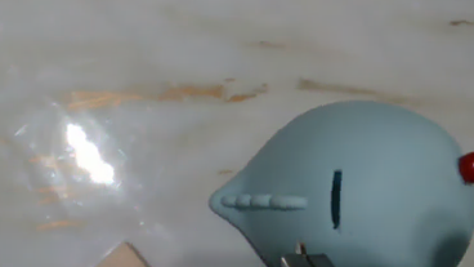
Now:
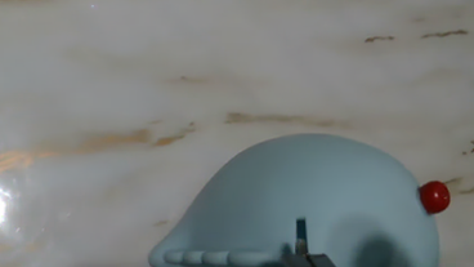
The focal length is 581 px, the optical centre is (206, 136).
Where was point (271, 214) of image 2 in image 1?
[316, 167]
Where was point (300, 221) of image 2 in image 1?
[337, 172]
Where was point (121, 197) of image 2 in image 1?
[194, 143]
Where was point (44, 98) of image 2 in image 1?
[138, 48]
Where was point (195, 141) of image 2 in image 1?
[266, 101]
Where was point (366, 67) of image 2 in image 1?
[447, 50]
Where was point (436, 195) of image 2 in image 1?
out of view
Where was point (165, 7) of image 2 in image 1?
out of view
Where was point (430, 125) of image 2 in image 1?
out of view
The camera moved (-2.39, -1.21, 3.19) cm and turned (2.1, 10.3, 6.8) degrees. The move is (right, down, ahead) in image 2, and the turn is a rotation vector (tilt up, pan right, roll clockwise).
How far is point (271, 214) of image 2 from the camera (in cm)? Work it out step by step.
In image 1: (316, 167)
Lens distortion: small
With the camera's turn undone = (316, 167) rotated by (-2.1, -10.3, -6.8) degrees = (215, 181)
Disparity in x = 215 - 271 = -56 px
Pixels from centre = 215 - 206 = 9 px
Depth = (focal length × move right - pixels from centre × move ahead) / disparity = (581 × (-2.39) - 9 × 3.19) / (-56) = (-1388.59 - 28.71) / (-56) = -1417.3 / (-56) = 25.3 cm
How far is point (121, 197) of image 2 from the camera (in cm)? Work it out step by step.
In image 1: (194, 143)
Lens distortion: small
With the camera's turn undone = (194, 143) rotated by (-2.1, -10.3, -6.8) degrees = (90, 172)
Disparity in x = 90 - 121 = -31 px
Pixels from centre = 90 - 206 = -116 px
Depth = (focal length × move right - pixels from centre × move ahead) / disparity = (581 × (-2.39) - (-116) × 3.19) / (-31) = (-1388.59 - (-370.04)) / (-31) = -1018.55 / (-31) = 32.9 cm
